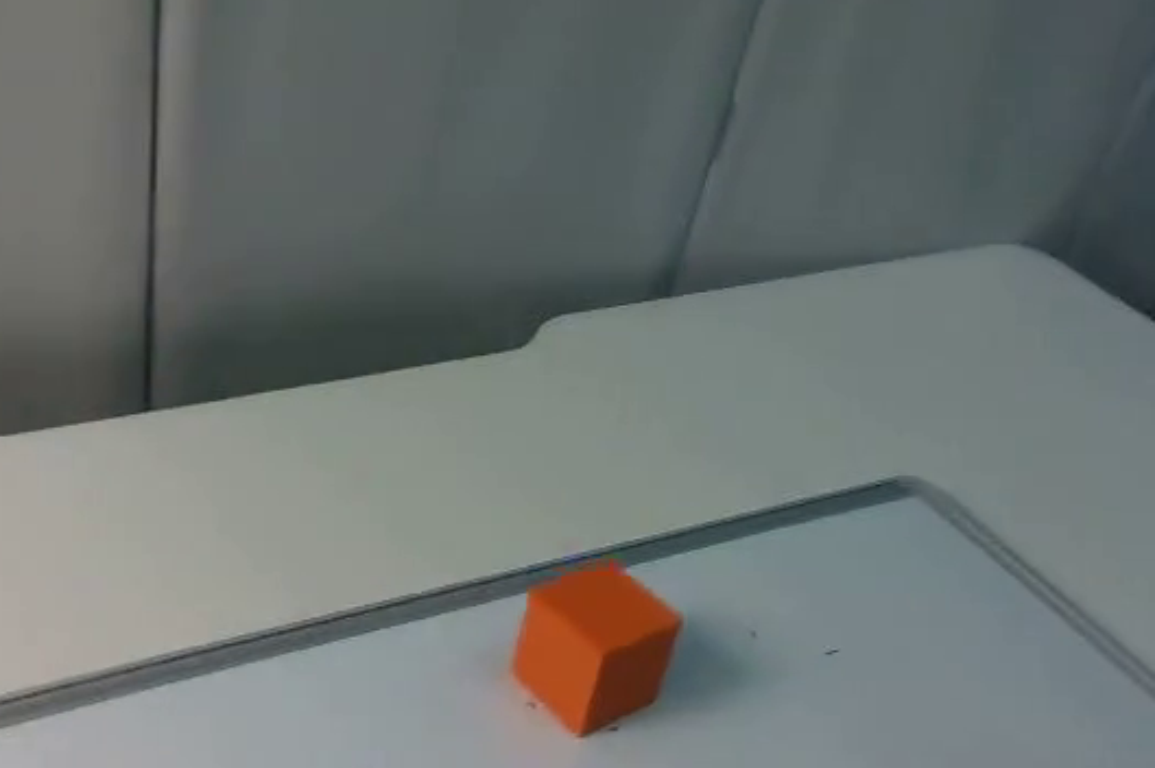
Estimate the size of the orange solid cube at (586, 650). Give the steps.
True size ≈ 6.8 cm
Edges: (541, 699), (646, 588)
Size in pixels = √((646 − 541)² + (699 − 588)²) = 153 px
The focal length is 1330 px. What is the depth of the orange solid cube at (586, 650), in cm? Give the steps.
Depth = focal length × true size ÷ size in pixels = 1330 × 6.8 ÷ 153 = 59.1 cm
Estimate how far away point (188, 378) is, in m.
0.84
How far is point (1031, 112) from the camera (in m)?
1.05
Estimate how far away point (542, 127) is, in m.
0.84
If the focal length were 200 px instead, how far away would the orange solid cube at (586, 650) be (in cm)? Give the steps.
Depth = focal length × true size ÷ size in pixels = 200 × 6.8 ÷ 153 = 8.9 cm
